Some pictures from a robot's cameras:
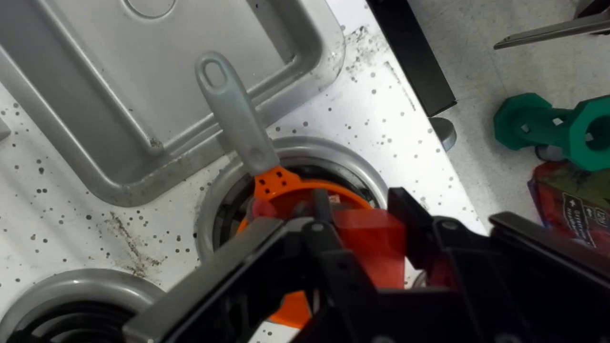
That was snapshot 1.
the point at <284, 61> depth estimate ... 28.5 cm
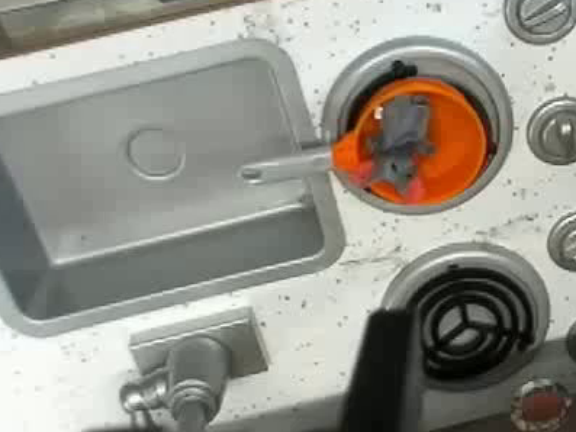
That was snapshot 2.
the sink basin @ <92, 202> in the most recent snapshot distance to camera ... 87.1 cm
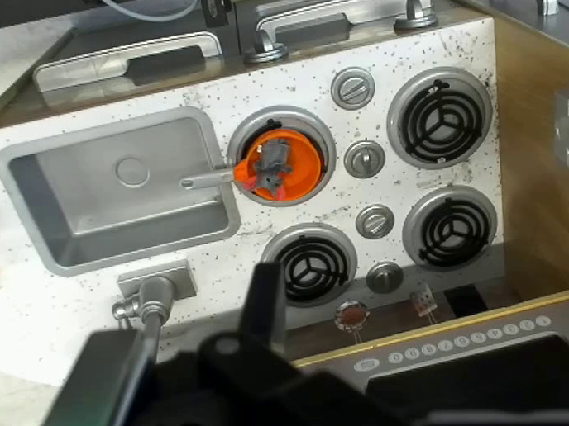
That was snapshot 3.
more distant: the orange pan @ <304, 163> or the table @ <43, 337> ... The table
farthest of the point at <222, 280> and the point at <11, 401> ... The point at <11, 401>
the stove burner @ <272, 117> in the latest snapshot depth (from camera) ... 72.9 cm
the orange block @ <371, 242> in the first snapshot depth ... 14.1 cm
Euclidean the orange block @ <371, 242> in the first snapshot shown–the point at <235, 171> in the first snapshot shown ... 10.9 cm
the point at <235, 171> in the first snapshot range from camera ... 21.9 cm
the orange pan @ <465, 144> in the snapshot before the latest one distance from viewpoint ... 72.7 cm
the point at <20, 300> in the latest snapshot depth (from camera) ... 81.8 cm
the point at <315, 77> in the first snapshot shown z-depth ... 22.1 cm
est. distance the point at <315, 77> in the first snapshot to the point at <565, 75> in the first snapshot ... 93.1 cm
